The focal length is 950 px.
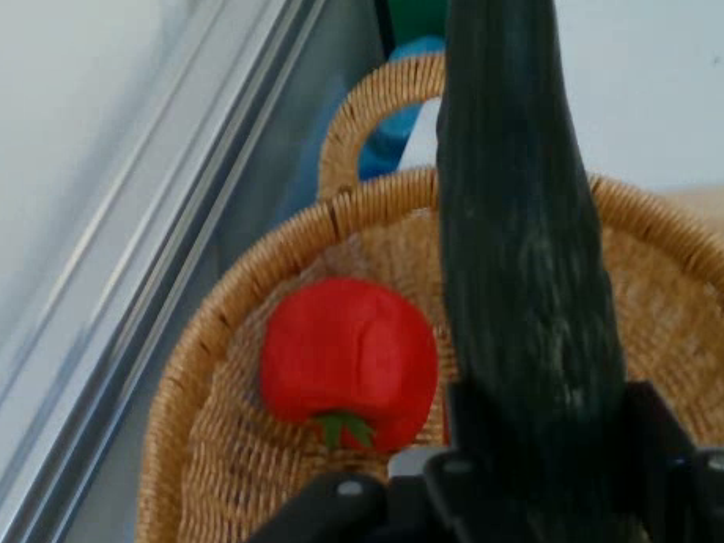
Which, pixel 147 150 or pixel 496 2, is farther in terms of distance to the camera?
pixel 147 150

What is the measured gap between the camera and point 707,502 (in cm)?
12.2

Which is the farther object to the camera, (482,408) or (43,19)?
(43,19)

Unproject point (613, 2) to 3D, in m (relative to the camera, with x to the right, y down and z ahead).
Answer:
(0.157, -0.169, 0.597)

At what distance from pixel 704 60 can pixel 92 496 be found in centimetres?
43.5

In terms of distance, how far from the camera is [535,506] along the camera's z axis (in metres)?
0.166

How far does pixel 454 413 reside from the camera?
16.3 centimetres

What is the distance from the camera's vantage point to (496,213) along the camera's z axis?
0.166 metres

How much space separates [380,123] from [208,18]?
0.301 m

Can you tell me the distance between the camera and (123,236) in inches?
22.59

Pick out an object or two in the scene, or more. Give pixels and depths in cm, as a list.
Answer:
- cucumber (518,241): 16.5 cm
- basket (189,461): 39.9 cm
- tomato (348,359): 38.8 cm

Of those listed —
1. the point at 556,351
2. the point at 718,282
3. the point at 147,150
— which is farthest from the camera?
the point at 147,150

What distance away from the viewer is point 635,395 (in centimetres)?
16.7

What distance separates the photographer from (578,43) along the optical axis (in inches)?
23.00

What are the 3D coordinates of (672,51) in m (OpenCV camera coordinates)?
(0.185, -0.131, 0.568)

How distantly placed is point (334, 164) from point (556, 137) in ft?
0.836

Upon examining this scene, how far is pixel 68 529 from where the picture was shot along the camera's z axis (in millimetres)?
531

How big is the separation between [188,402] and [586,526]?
0.260 meters
